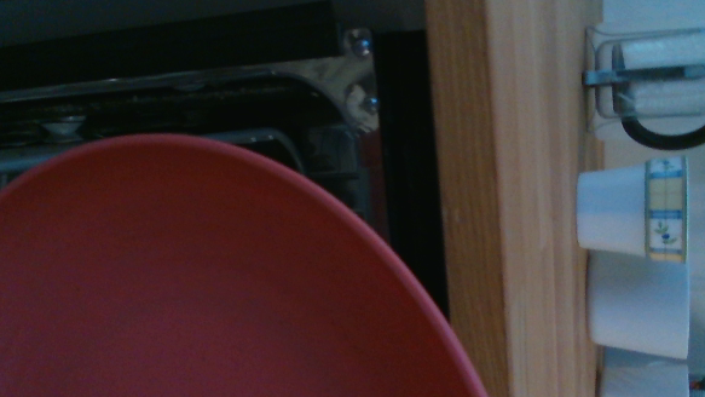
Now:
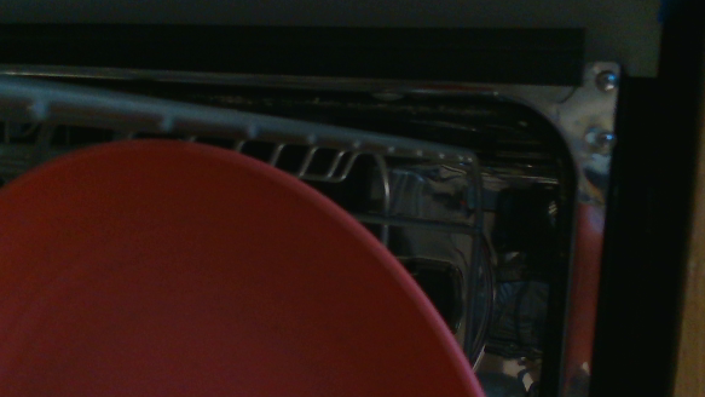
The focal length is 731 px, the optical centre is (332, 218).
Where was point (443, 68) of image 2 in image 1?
[222, 55]
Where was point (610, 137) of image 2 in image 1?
[374, 100]
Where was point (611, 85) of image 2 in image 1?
[366, 50]
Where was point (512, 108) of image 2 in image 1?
[294, 83]
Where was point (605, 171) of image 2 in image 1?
[376, 134]
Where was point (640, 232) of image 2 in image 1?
[417, 184]
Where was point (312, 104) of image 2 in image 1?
[134, 102]
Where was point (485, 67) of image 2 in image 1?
[256, 50]
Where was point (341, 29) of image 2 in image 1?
[133, 30]
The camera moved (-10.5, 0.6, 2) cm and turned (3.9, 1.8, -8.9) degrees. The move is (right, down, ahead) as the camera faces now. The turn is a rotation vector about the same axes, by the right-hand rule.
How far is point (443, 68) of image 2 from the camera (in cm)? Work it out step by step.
Match in image 1: (222, 55)
Lens distortion: small
With the camera's turn undone = (222, 55) rotated by (-3.9, -1.8, 8.9) degrees = (223, 89)
Disparity in x = 223 - 443 = -220 px
Pixels from centre = 223 - 332 = -109 px
Depth = (focal length × move right - pixels from centre × move ahead) / disparity = (731 × (-10.5) - (-109) × 2) / (-220) = (-7675.5 - (-218)) / (-220) = -7457.5 / (-220) = 33.9 cm
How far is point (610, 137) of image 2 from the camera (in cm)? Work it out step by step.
Match in image 1: (374, 100)
Lens distortion: small
With the camera's turn undone = (374, 100) rotated by (-3.9, -1.8, 8.9) degrees = (365, 157)
Disparity in x = 365 - 610 = -245 px
Pixels from centre = 365 - 332 = 33 px
Depth = (focal length × move right - pixels from centre × move ahead) / disparity = (731 × (-10.5) - 33 × 2) / (-245) = (-7675.5 - 66) / (-245) = -7741.5 / (-245) = 31.6 cm
